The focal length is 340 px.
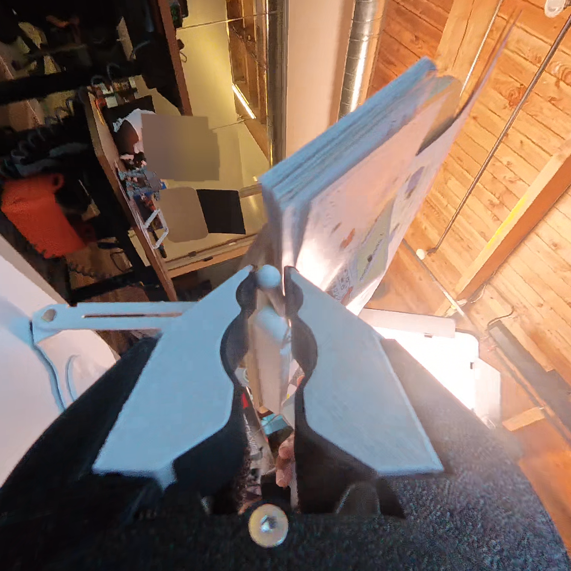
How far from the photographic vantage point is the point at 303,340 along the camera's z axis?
10.4cm

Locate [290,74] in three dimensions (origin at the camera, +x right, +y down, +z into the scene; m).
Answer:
(0.045, -2.138, 3.684)

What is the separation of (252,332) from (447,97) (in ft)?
0.663

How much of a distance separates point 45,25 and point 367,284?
204.0 centimetres

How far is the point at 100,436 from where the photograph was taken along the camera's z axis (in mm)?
67

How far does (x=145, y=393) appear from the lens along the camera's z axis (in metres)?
0.077

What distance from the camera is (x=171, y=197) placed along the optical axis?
1.815 m

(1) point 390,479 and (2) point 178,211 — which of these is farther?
(2) point 178,211

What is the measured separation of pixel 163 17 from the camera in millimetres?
1141

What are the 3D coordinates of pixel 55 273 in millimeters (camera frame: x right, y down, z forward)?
(-1440, -65, 2134)

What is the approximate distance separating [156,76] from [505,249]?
9.354 feet

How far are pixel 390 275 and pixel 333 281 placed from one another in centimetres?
490.4

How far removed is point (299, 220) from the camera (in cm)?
15.5

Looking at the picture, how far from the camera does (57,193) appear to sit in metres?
1.959

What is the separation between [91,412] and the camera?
0.072m

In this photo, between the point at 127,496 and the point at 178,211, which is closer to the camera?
the point at 127,496

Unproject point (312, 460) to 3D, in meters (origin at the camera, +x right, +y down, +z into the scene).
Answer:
(0.006, 0.037, 0.071)

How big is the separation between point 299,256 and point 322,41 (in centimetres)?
415.0

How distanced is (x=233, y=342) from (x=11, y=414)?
7.00 inches

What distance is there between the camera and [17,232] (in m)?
1.902
